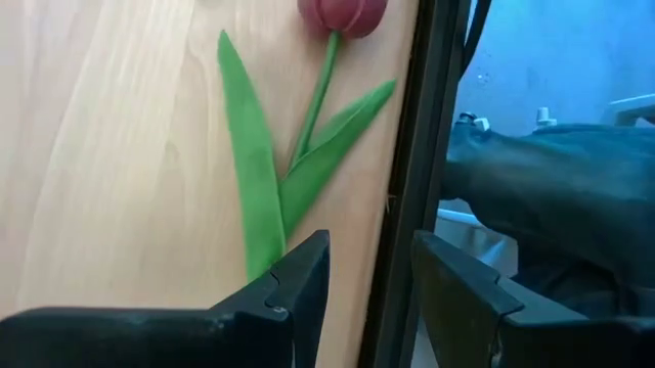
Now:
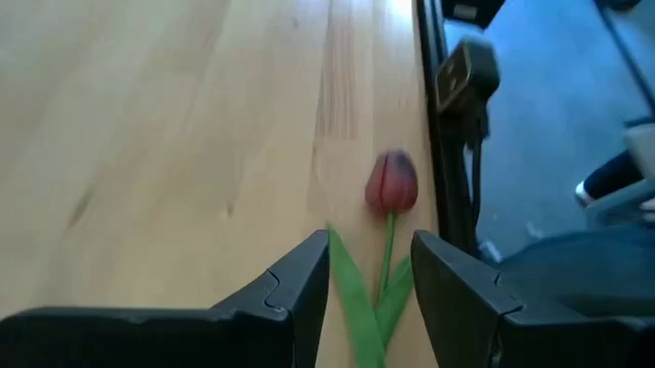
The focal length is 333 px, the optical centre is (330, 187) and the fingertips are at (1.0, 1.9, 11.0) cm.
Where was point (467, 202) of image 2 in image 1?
[459, 40]
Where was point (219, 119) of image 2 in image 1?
out of view
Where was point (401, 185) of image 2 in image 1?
out of view
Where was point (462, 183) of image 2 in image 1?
[460, 10]
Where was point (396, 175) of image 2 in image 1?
out of view
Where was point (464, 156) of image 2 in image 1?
out of view
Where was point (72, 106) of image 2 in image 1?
out of view
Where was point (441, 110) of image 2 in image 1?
out of view
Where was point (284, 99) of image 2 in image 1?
out of view
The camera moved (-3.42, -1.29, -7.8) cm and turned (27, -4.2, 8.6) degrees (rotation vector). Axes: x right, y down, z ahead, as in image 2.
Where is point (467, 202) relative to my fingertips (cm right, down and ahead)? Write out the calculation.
Match in image 1: (459, 40)
Lens distortion: small, but the point shifts too little to triangulate reliably
Estimated depth ≈ 25.4 cm
Right of the camera = (x − centre x) × depth / focal length = (467 − 330) × 25.4 / 333 = 10.4 cm
Down from the camera = (y − centre y) × depth / focal length = (202 − 187) × 25.4 / 333 = 1.1 cm
From the fingertips = (right, down, depth) − fingertips = (10.4, 1.1, 25.4) − (1.0, 1.9, 11.0) = (9.4, -0.8, 14.4) cm
If I closed now, would that point be between the fingertips? no
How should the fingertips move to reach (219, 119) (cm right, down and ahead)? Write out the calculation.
Match in image 1: out of view, so can't triangulate
Estimated depth ≈ 25.4 cm
Right of the camera = (x − centre x) × depth / focal length = (219 − 330) × 25.4 / 333 = -8.5 cm
Down from the camera = (y − centre y) × depth / focal length = (119 − 187) × 25.4 / 333 = -5.2 cm
From the fingertips = (right, down, depth) − fingertips = (-8.5, -5.2, 25.4) − (1.0, 1.9, 11.0) = (-9.5, -7.1, 14.4) cm
If I closed now, would that point be between the fingertips? no
